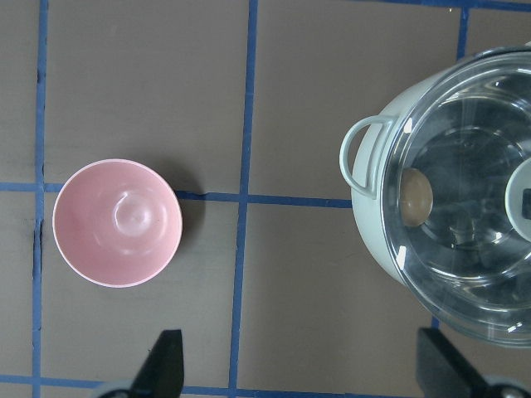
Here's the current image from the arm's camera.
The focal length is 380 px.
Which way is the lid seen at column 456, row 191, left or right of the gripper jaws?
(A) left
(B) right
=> B
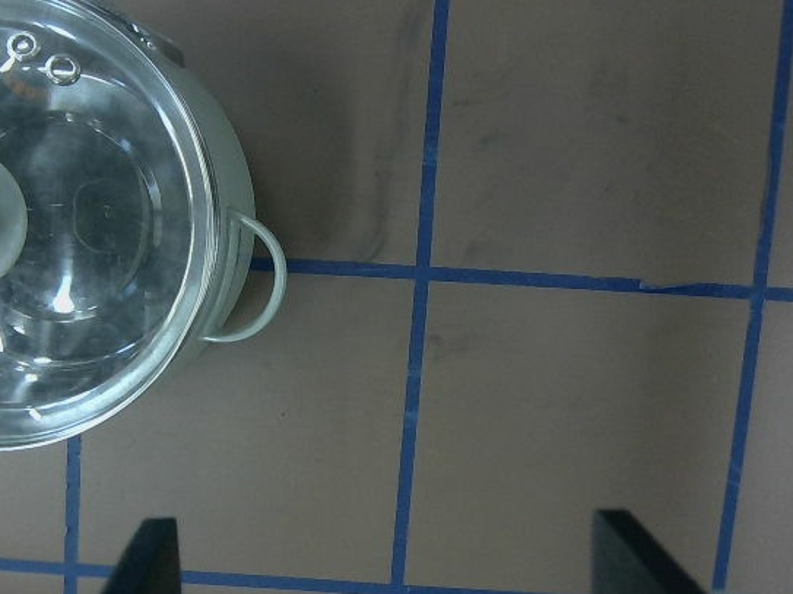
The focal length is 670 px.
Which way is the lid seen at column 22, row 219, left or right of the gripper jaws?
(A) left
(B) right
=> A
